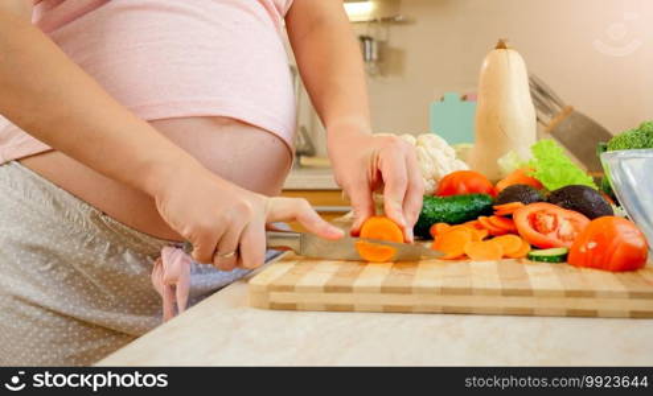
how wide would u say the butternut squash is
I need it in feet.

0.3 ft.

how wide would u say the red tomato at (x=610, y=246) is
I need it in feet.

0.2 ft.

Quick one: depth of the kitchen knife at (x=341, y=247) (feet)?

3.5 ft.

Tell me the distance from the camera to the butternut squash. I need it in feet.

5.1 ft.

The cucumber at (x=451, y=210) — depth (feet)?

4.1 ft.

